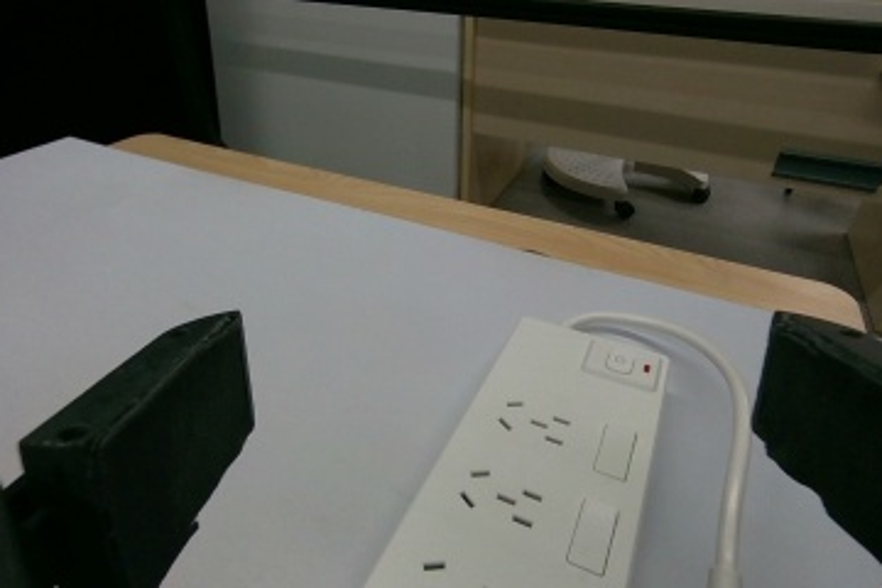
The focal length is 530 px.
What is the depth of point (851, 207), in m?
1.913
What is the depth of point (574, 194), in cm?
194.3
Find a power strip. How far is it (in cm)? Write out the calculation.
Location: (523, 515)
Opposite edges: (443, 451), (645, 490)
Apparent span = √((645 - 443)² + (490 - 451)²) = 206 px
Physical span ≈ 8.5 cm
Distance = focal length · physical span / apparent span = 530 · 8.5 / 206 = 21.9 cm
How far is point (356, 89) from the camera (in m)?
1.576
